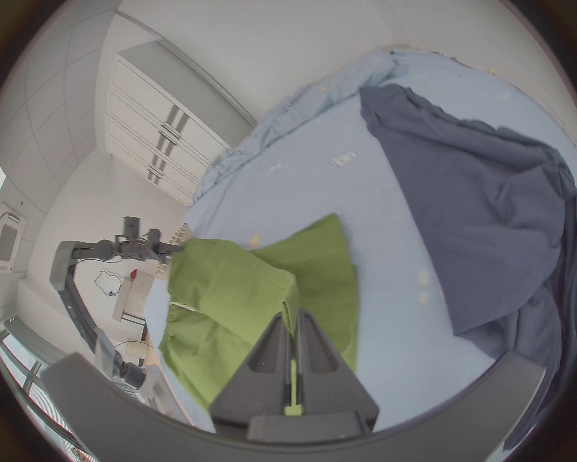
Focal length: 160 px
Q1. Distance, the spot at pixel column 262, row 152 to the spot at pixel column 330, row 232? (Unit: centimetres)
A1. around 55.5 centimetres

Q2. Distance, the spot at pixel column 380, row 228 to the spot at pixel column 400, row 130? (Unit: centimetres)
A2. around 18.2 centimetres

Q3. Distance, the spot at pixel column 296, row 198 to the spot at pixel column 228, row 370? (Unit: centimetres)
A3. around 31.3 centimetres

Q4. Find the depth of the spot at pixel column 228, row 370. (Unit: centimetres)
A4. around 17.1 centimetres

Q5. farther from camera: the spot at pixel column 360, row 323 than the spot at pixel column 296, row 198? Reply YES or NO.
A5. NO

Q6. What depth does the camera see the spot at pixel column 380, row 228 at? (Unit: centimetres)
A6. around 17.0 centimetres

